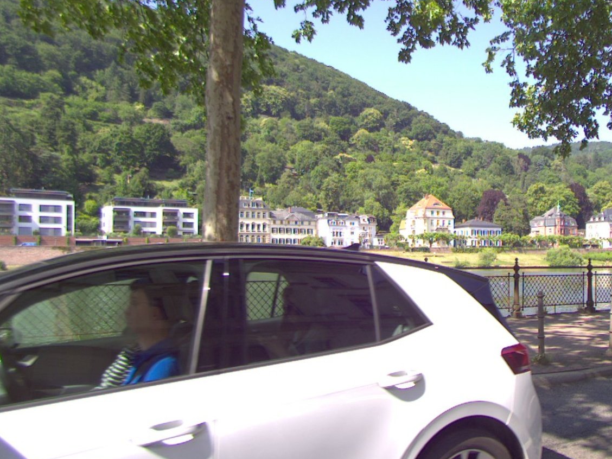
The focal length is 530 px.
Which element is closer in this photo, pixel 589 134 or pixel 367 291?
pixel 367 291

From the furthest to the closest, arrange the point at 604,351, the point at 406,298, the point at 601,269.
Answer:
the point at 601,269 > the point at 604,351 > the point at 406,298

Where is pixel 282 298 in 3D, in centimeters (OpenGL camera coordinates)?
(-10, -30, -248)

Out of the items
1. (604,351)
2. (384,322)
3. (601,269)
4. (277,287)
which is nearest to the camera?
(277,287)

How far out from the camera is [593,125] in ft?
44.3

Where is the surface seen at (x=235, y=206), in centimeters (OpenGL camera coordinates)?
(-89, 27, -710)

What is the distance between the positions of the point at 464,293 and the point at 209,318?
1.41m

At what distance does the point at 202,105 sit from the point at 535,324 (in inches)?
210

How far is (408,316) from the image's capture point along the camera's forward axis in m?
3.11

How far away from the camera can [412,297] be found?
3014 millimetres

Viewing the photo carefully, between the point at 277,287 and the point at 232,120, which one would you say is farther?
the point at 232,120

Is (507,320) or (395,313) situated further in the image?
(395,313)

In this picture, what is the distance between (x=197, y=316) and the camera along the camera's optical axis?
311 cm

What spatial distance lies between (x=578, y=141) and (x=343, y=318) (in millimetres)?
14481

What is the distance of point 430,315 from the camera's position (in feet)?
9.67

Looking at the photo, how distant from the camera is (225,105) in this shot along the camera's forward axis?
23.2 feet

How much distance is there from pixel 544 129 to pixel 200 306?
47.4 feet

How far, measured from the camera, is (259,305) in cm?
251

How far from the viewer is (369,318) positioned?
3.47m

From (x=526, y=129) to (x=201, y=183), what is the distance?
522 inches

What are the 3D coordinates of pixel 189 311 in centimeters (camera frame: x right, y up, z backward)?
(-64, -44, -311)

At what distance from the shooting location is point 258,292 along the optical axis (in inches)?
95.3

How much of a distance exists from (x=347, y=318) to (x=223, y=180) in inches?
157
